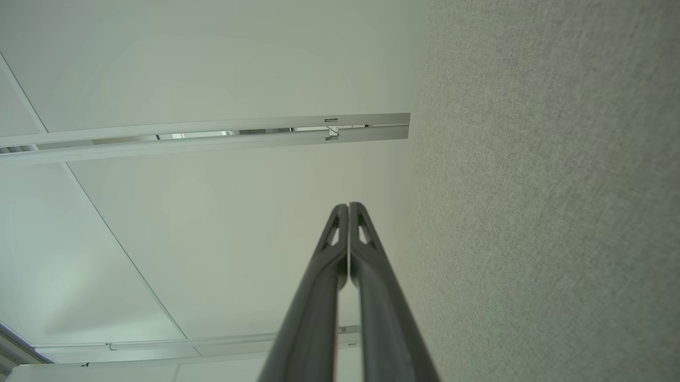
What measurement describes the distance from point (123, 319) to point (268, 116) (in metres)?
1.174

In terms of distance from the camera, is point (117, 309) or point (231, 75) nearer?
point (231, 75)

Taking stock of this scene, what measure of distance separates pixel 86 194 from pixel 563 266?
1.120 metres

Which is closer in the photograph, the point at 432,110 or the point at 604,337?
the point at 604,337

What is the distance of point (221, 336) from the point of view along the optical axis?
125.5 cm

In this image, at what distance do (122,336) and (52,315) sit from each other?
300 mm

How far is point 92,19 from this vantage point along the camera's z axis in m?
0.556

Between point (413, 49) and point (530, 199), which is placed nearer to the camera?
point (530, 199)

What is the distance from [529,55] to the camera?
0.158m

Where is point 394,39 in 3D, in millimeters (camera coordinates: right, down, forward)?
(129, -358, 612)

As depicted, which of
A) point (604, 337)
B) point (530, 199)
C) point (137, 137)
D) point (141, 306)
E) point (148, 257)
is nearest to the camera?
point (604, 337)

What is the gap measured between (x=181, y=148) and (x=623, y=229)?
33.79 inches

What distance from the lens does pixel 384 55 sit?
2.069 feet

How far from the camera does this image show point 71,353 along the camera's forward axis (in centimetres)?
124.8

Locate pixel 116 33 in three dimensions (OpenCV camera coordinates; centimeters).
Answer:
(-51.7, -36.4, 57.6)

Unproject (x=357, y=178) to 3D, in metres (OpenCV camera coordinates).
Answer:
(0.054, -0.037, 0.816)

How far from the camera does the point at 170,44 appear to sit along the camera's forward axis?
1.959 feet

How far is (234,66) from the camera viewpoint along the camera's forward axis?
63.0cm

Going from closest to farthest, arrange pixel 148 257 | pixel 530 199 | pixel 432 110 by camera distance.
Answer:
pixel 530 199 → pixel 432 110 → pixel 148 257

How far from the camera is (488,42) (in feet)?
0.642

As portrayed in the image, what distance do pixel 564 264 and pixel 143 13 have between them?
82.7 centimetres

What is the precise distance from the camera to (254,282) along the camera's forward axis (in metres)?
1.052

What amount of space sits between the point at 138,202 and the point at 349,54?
786mm
